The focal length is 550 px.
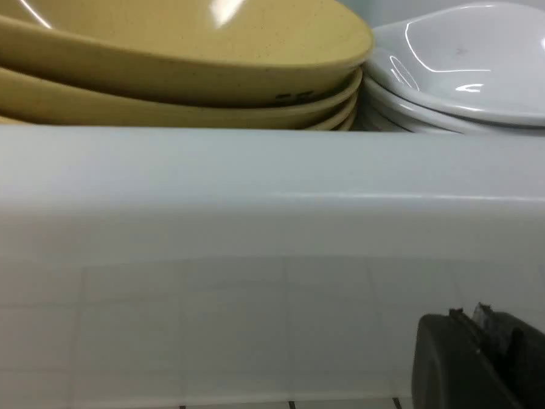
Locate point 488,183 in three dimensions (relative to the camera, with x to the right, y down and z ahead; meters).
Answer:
(0.055, -0.005, 0.141)

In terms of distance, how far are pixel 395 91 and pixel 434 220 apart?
0.111 m

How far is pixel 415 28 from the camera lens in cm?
28.3

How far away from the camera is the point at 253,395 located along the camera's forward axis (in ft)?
0.771

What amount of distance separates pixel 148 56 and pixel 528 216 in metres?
0.113

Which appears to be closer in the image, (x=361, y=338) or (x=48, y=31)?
(x=48, y=31)

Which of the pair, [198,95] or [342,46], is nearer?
[198,95]

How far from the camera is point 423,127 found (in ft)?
0.743

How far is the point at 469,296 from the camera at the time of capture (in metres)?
0.189

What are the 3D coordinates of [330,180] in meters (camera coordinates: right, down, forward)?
(0.014, -0.006, 0.135)

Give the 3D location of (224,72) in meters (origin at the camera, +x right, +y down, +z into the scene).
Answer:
(-0.015, -0.041, 0.171)

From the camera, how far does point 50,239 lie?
0.126m

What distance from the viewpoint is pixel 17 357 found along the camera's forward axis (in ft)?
0.637

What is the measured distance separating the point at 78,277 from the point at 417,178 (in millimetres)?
103

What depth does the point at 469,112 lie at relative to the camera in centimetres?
21.4

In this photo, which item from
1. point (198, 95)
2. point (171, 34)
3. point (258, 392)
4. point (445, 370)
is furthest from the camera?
point (171, 34)

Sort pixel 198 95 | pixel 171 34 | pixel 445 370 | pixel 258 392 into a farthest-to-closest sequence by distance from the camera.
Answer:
pixel 171 34 → pixel 258 392 → pixel 198 95 → pixel 445 370

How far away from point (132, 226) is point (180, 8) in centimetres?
23.4

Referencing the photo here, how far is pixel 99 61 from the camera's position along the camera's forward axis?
16.4 centimetres

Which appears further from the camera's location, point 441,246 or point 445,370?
point 441,246

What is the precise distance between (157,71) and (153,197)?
58 mm

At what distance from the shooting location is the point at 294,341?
0.669 ft
